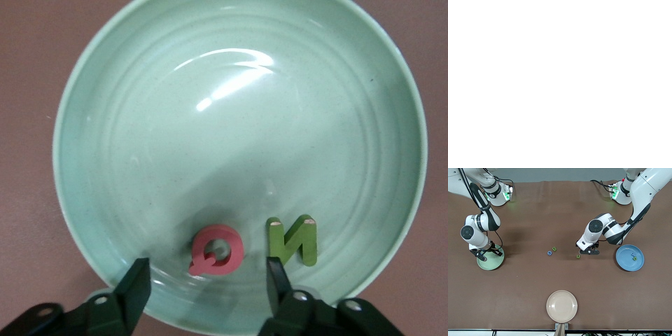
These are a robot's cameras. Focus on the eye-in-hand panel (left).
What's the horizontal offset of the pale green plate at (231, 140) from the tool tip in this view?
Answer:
Right 0.6 inches.
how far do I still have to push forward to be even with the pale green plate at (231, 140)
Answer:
0.3 inches.
